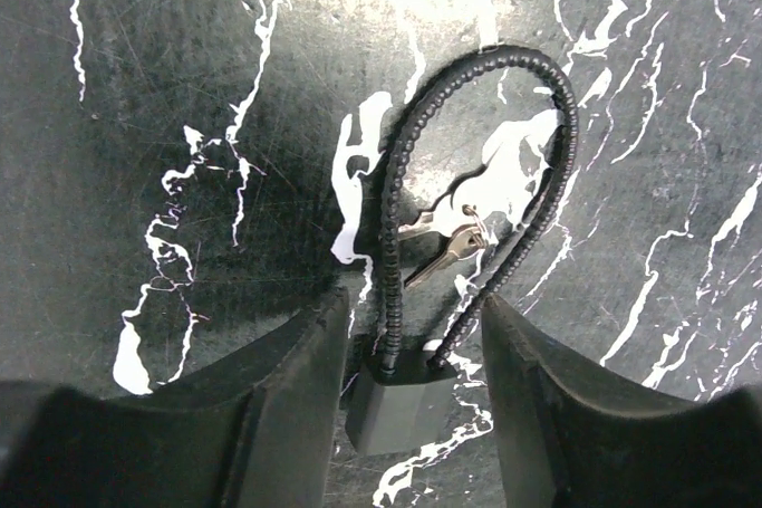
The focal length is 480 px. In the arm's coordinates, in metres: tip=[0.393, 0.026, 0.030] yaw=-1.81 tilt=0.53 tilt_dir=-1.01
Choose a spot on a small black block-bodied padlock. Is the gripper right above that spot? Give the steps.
Small black block-bodied padlock: at (401, 402)
Where the gripper would land: (404, 288)
Offset right in the picture ≈ -0.007 m
Offset up in the picture ≈ -0.037 m
Picture right, in the arm's axes = (cos(yaw), sin(yaw)) = (cos(-1.81), sin(-1.81)) = (-0.237, -0.972)
Picture up, in the arm's axes = (-sin(yaw), cos(yaw)) = (0.972, -0.237)
Move = offset right × picture right + offset up × picture up = -0.007 × (-0.237, -0.972) + (-0.037) × (0.972, -0.237) = (-0.034, 0.016) m
New position = tip + move = (0.393, 0.026) + (-0.034, 0.016) = (0.359, 0.042) m
Length of the move = √((-0.034)² + 0.016²) = 0.038 m
Lined up (within 0.02 m)? 0.038 ≥ 0.02, so no
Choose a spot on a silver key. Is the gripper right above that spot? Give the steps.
Silver key: at (466, 240)
Where the gripper would land: (404, 288)
Offset right in the picture ≈ 0.024 m
Offset up in the picture ≈ 0.011 m
Picture right, in the arm's axes = (cos(yaw), sin(yaw)) = (cos(-1.81), sin(-1.81)) = (-0.237, -0.972)
Picture up, in the arm's axes = (-sin(yaw), cos(yaw)) = (0.972, -0.237)
Move = offset right × picture right + offset up × picture up = 0.024 × (-0.237, -0.972) + 0.011 × (0.972, -0.237) = (0.005, -0.026) m
New position = tip + move = (0.393, 0.026) + (0.005, -0.026) = (0.398, 0.000) m
Length of the move = √(0.005² + (-0.026)²) = 0.026 m
Lined up (within 0.02 m)? 0.026 ≥ 0.02, so no
